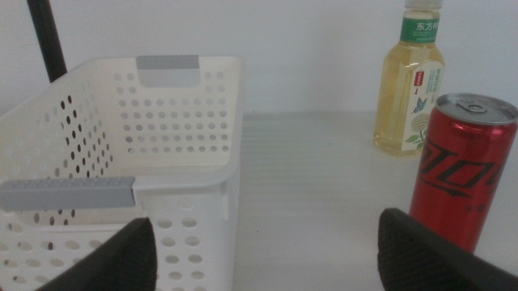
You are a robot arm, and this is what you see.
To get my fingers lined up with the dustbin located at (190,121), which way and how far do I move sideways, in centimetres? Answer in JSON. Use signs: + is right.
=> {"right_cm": -8.8}
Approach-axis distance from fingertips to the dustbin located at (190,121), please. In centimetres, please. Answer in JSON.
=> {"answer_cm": 33.4}
